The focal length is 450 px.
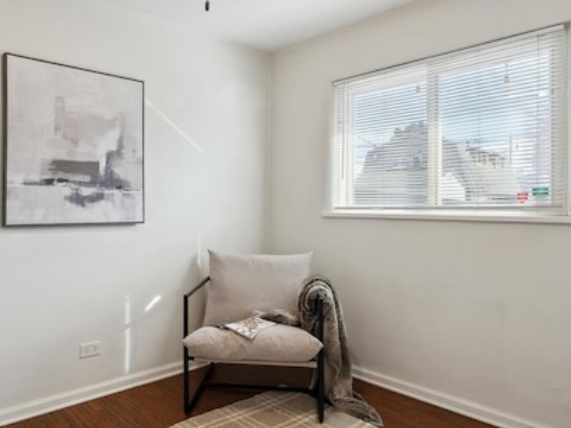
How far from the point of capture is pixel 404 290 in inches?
121

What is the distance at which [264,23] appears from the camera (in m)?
3.18

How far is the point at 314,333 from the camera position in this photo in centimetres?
272

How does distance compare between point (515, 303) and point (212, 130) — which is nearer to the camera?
point (515, 303)

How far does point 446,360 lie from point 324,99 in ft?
6.56

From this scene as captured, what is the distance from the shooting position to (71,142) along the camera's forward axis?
8.39 ft

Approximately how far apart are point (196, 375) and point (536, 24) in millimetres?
3014

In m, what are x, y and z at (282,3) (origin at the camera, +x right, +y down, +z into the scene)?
(-0.03, -1.37, 2.88)

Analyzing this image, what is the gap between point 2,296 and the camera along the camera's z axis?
91.9 inches

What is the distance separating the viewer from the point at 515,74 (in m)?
2.67

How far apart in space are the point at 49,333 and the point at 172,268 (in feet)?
3.06

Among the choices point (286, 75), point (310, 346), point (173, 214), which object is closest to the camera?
point (310, 346)

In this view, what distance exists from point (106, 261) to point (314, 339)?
1399mm

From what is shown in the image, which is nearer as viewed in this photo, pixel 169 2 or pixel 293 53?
pixel 169 2

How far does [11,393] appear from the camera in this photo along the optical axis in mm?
2384

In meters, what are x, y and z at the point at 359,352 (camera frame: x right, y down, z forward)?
(0.51, 0.98, 3.31)

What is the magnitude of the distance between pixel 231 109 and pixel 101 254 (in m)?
1.56

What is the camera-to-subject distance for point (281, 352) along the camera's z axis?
2.53 metres

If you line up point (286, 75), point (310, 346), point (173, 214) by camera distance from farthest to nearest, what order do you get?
1. point (286, 75)
2. point (173, 214)
3. point (310, 346)

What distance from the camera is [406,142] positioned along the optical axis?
3149mm

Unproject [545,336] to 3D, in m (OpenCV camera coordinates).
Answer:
(1.34, 0.64, 2.56)

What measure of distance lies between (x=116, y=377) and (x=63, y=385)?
352 millimetres
